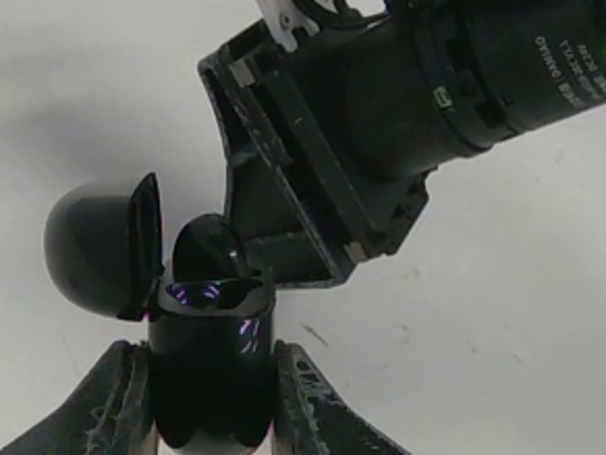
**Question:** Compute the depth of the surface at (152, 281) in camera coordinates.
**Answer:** 12.7 cm

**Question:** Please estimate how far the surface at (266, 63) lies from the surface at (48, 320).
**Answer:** 13.6 cm

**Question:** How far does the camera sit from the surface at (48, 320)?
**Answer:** 32.3 cm

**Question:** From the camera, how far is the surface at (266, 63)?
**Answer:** 28.8 cm

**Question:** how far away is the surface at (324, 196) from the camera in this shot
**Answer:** 30.9 cm

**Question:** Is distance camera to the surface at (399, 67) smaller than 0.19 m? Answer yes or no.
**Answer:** no

